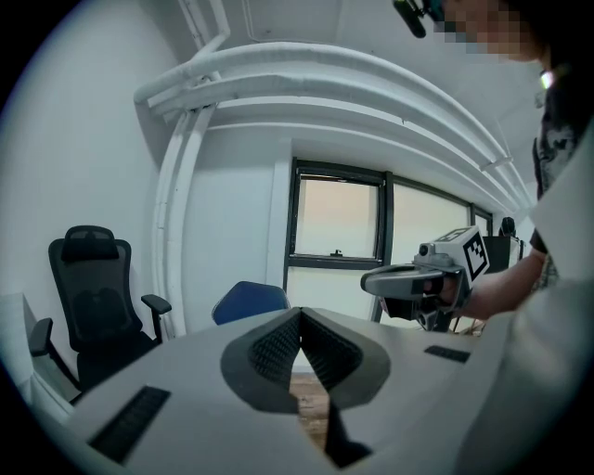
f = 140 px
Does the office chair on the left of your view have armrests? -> Yes, it does.
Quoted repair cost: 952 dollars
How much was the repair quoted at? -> 952 dollars
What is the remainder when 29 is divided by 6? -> It's 5.
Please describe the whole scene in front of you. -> I see a white-walled room through a fisheye view, with pale pipes running up the wall and along the ceiling, dark-framed windows, a black mesh office chair and a blue chair back. On the right, a person whose face is pixelated is holding a grey device with a black-and-white square marker on it. My own gripper's light body and dark ridged fingers fill the bottom of the view.
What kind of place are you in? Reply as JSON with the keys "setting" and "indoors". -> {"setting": "office-like room", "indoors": true}
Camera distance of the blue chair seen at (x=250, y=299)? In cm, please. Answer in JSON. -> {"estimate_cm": 68.4}
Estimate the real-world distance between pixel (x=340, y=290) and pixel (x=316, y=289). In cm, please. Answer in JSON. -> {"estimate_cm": 21.2}
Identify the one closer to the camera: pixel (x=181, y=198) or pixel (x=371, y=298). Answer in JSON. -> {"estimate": "pixel (x=181, y=198)"}
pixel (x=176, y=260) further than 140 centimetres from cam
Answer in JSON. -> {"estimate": false}
